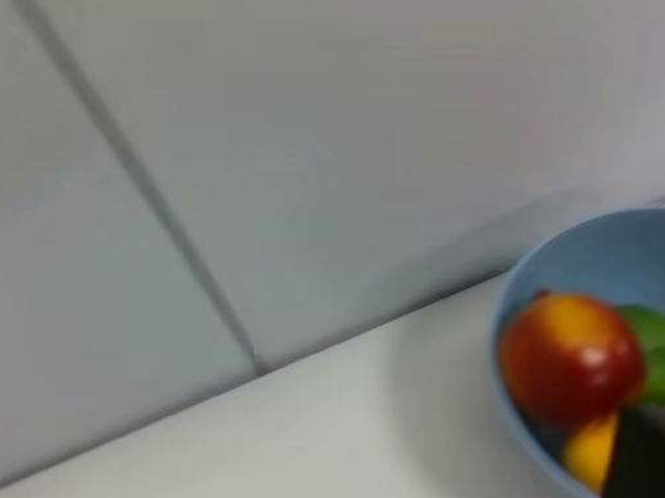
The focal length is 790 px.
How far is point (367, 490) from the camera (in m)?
0.501
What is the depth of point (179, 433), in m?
0.547
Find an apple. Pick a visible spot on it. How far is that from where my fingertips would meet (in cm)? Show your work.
Where the fingertips would meet: at (282, 447), depth ~ 12.4 cm
Apple: at (570, 353), depth ~ 41.0 cm
Ahead = object depth - fingertip depth = 41.0 - 12.4 = 28.6 cm
Right of the fingertips ~ 15.5 cm
Down from the fingertips ~ 2.1 cm
Straight-line distance = sqrt(ahead**2 + right**2 + down**2) = sqrt(28.6**2 + 15.5**2 + 2.1**2) = 32.6 cm
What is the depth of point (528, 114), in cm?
44.5
